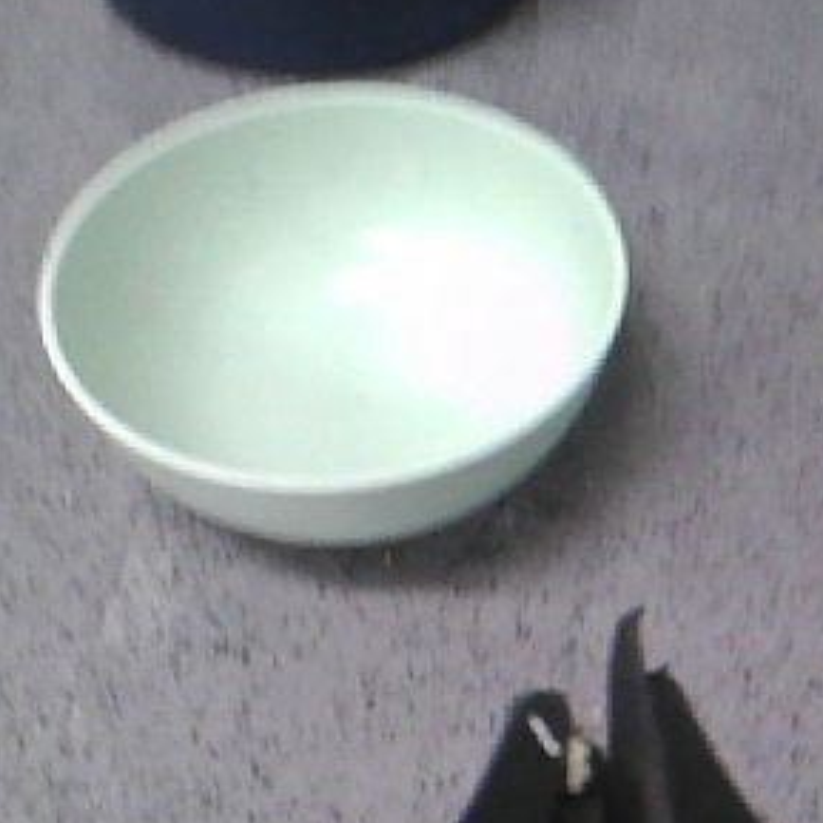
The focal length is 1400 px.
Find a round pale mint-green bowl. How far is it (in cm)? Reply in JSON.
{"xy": [334, 303], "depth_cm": 39.0}
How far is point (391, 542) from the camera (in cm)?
34.7
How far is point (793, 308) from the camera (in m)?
0.40
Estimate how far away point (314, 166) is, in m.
0.38
